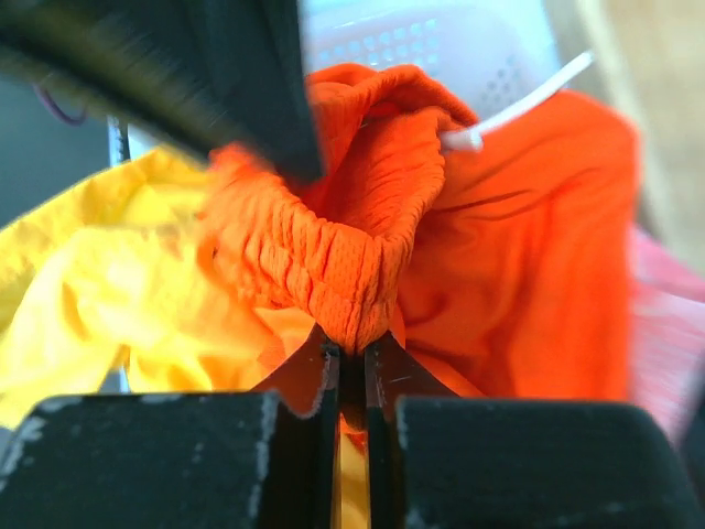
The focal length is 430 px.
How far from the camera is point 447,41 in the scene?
0.288 m

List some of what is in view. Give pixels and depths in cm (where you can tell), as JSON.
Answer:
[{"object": "white basket", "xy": [441, 44], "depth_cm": 29.1}, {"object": "white drawstring", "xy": [518, 105]}]

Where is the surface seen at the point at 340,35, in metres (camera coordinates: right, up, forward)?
(-0.011, 0.149, 0.276)

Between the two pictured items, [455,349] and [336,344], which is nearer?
[336,344]

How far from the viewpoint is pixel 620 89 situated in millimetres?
297

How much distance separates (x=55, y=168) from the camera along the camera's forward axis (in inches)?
15.74

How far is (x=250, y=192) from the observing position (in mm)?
127

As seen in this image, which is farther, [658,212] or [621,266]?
[658,212]

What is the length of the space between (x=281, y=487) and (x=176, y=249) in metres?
0.165

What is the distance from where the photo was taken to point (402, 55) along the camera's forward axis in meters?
0.295

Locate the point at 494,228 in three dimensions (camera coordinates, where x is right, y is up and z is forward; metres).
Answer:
(0.071, 0.020, 0.222)

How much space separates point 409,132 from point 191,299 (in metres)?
0.113

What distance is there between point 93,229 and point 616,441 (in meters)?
0.208

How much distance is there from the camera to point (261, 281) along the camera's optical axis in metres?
0.131

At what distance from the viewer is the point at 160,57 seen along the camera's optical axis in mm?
86

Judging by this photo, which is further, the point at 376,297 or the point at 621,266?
the point at 621,266

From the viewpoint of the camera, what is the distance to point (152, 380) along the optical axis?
0.639ft

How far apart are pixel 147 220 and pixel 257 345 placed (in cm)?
11.9
